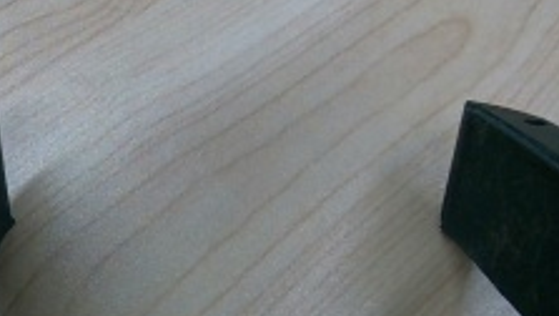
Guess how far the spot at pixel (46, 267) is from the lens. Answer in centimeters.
9.2
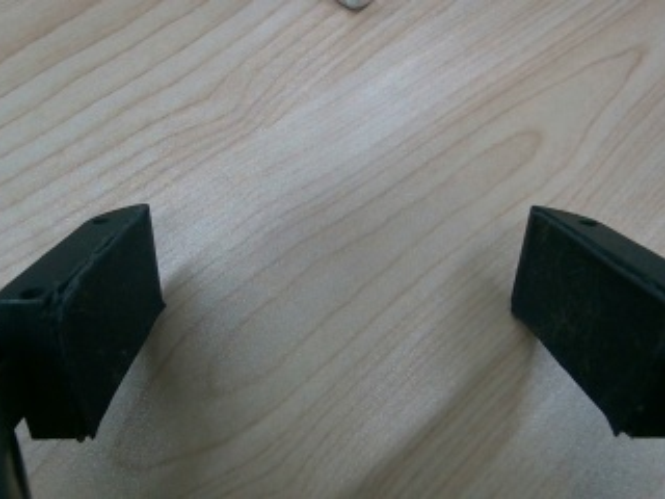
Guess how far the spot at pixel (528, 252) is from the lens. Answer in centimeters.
8.9
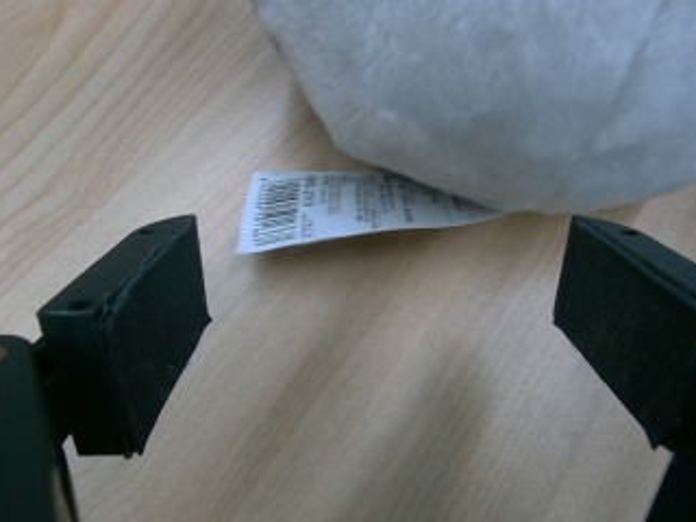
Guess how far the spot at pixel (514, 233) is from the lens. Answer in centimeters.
14.7
